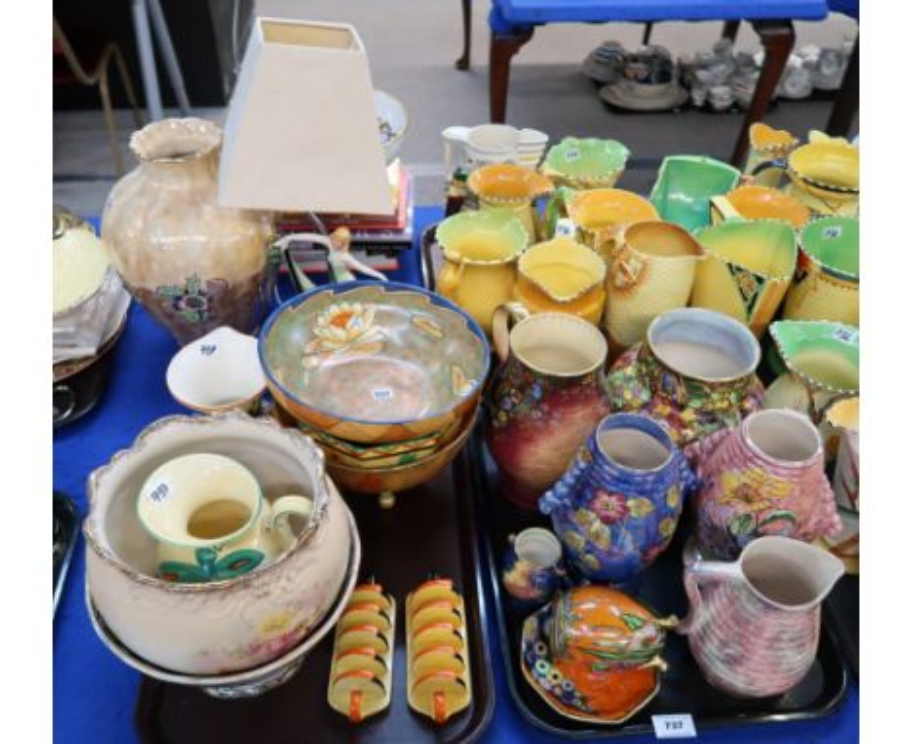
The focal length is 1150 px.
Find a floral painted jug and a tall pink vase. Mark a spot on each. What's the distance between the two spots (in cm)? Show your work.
Floral painted jug: at (542, 398), depth ~ 110.3 cm
Tall pink vase: at (762, 483), depth ~ 101.3 cm
Gap in the image plane ~ 20.1 cm
Depth gap = 110.3 - 101.3 = 9.0 cm
Total distance = sqrt(gap in the image plane**2 + depth gap**2) = sqrt(20.1**2 + 9.0**2) = 22.0 cm
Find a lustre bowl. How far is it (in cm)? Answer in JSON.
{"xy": [375, 361], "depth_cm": 123.6}
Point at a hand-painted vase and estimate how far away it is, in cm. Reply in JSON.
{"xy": [186, 234], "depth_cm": 123.1}
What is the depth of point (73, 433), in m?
1.288
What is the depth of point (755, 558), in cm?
99.8
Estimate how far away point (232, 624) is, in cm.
91.4
